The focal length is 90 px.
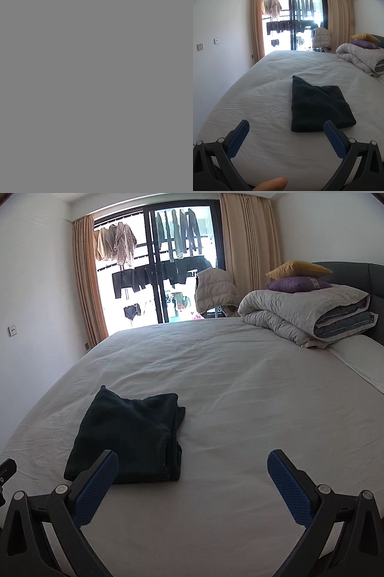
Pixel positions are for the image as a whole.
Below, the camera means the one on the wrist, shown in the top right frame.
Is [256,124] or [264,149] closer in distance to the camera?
[264,149]

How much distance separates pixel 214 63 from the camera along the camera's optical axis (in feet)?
3.037

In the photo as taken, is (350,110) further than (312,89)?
No

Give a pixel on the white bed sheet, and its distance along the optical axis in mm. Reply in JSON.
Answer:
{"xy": [267, 94], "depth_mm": 433}

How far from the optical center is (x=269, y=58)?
38.94 inches

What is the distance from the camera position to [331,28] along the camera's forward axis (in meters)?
1.706

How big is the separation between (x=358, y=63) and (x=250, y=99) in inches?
50.77

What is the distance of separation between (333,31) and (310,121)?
255.7 cm

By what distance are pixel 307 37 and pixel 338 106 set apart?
11.726ft

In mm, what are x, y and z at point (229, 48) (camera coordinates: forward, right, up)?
(1201, -1051, 832)

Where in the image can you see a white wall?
(201, 73)

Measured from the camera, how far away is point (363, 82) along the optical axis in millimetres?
570

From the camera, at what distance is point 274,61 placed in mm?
873

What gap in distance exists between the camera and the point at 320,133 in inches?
10.58

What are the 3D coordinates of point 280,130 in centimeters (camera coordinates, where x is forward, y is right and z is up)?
(28.1, -2.6, -11.5)

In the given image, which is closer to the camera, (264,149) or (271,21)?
(264,149)

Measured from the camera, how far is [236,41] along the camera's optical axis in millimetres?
1368

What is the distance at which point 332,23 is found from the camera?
5.241ft

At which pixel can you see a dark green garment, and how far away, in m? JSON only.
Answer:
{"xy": [317, 105], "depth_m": 0.312}

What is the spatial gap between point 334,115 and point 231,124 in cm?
38.6
